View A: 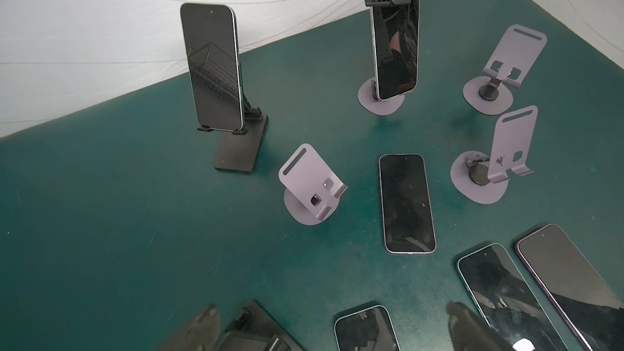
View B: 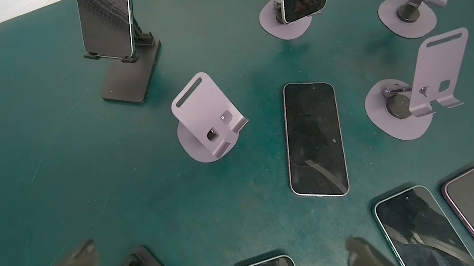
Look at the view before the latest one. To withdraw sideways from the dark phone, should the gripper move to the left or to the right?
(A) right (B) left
A
